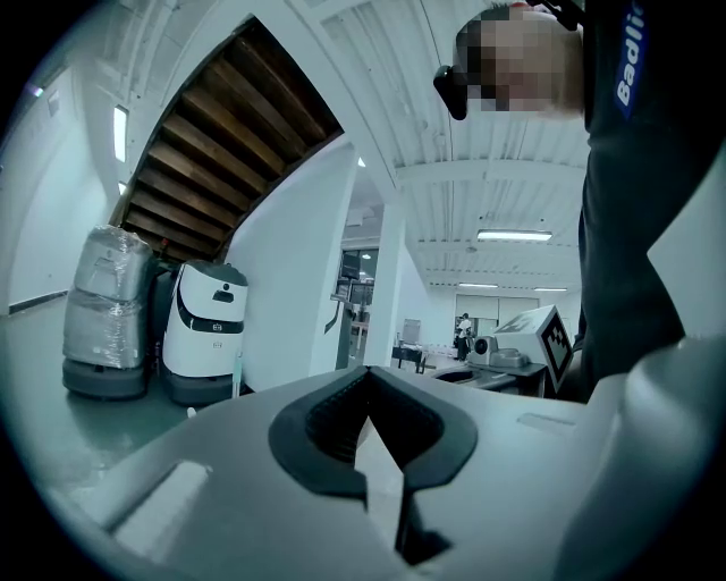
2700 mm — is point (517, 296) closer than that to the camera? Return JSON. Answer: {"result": false}
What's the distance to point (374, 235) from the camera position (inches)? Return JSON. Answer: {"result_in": 235.1}
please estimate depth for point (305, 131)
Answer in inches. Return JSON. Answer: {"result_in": 45.8}
